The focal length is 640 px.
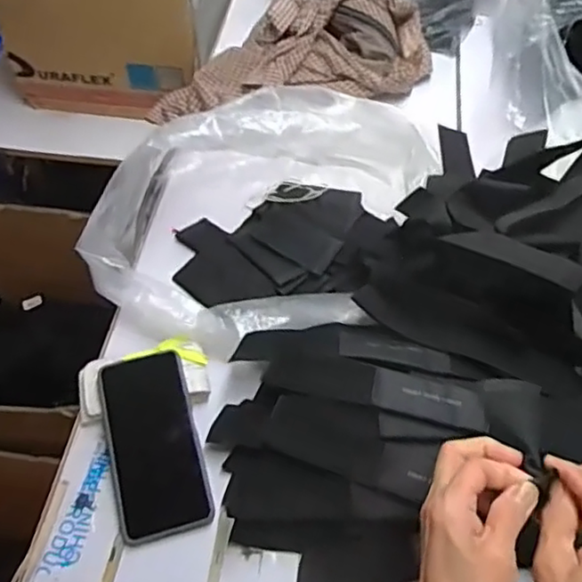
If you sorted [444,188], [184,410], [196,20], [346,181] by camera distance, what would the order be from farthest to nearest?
[196,20]
[346,181]
[444,188]
[184,410]

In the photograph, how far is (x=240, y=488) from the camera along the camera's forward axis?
21.88 inches

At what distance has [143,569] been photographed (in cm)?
53.2

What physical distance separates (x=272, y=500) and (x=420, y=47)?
2.382ft

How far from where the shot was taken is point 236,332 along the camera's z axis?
636mm

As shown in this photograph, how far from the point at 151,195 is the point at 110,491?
0.385 meters

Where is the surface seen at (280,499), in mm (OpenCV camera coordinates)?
(-9, 179, 549)

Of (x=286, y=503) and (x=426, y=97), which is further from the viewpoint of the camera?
(x=426, y=97)

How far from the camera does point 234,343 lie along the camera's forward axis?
63.3cm

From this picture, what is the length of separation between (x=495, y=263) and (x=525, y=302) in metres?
0.047

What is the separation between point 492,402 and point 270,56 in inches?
25.86

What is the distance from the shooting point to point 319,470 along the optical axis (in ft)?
1.796

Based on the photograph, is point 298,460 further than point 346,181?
No

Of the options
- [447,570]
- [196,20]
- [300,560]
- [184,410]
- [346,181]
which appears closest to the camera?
[447,570]

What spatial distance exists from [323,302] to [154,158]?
22.8 cm

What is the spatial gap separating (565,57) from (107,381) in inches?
24.09

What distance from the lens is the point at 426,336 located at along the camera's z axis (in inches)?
23.96

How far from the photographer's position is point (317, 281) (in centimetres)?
70.6

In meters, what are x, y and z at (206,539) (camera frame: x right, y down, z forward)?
(-0.072, 0.211, 0.545)

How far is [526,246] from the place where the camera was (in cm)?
59.4

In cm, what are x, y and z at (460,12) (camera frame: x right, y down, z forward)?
(27.5, -45.3, 101.9)

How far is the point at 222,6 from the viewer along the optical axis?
1.074 metres
